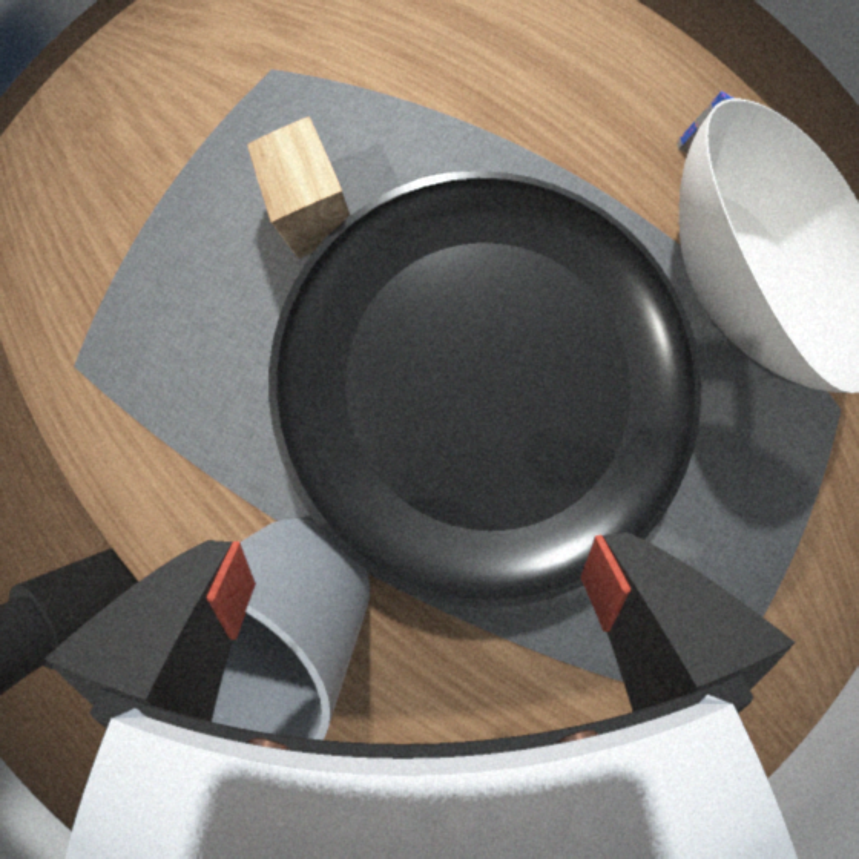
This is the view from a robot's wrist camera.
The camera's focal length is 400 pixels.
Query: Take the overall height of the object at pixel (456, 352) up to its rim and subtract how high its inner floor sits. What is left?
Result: approximately 3 cm
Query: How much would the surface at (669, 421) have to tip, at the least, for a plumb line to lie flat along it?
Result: approximately 50°
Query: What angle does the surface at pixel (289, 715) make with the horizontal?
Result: approximately 90°
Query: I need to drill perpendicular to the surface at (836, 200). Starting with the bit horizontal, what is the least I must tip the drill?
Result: approximately 10°
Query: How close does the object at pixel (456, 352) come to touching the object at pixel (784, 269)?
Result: approximately 2 cm
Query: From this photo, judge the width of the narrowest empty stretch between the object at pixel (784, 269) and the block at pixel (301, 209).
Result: approximately 19 cm
